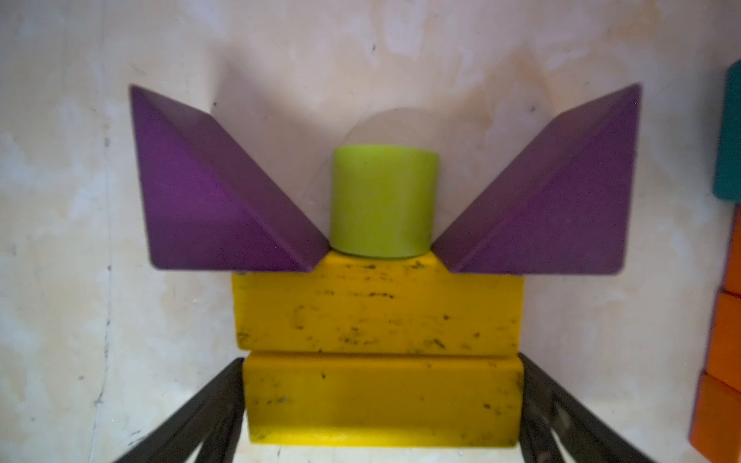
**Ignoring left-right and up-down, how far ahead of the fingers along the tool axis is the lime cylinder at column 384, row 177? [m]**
0.007 m

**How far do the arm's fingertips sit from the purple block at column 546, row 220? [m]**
0.075 m

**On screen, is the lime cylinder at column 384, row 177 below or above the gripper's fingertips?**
Above

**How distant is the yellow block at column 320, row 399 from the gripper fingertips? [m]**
0.021 m

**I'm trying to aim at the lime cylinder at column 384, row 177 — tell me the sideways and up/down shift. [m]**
Right by 0.003 m, then up by 0.068 m

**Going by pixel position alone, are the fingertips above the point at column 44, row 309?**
No

